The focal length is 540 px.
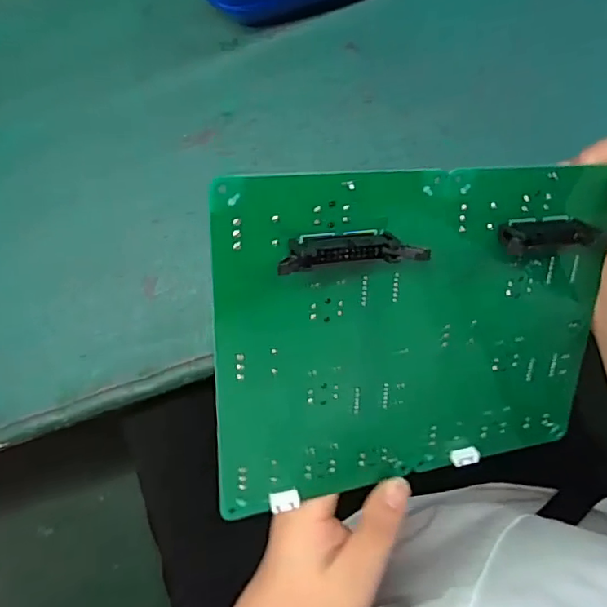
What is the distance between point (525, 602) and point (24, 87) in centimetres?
51.7

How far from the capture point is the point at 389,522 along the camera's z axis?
286 millimetres

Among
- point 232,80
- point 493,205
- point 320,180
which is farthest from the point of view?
point 232,80

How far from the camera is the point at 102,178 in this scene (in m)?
0.454

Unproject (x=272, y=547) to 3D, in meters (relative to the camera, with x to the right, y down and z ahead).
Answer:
(-0.015, 0.127, 0.303)

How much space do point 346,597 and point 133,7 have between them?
469 millimetres

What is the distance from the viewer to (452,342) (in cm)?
26.8

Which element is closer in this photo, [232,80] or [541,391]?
[541,391]

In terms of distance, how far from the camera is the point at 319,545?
0.285 meters

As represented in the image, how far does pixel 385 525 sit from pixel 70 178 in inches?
14.36

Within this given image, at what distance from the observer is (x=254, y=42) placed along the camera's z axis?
441 millimetres

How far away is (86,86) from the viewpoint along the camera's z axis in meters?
0.462

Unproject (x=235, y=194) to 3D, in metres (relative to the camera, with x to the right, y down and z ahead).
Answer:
(-0.025, -0.042, 0.204)

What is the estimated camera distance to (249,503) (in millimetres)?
273

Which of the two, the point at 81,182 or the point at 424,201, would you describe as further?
the point at 81,182

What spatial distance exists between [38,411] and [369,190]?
357 mm

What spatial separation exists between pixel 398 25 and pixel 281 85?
0.108m

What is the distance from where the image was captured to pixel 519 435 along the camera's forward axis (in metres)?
0.312

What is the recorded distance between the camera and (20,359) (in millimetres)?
461

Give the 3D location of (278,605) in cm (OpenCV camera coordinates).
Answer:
(-1.1, 15.2, 29.4)

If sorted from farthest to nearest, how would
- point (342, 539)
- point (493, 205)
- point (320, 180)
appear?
1. point (342, 539)
2. point (493, 205)
3. point (320, 180)

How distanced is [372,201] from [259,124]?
0.248 meters

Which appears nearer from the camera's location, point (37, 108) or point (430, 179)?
point (430, 179)
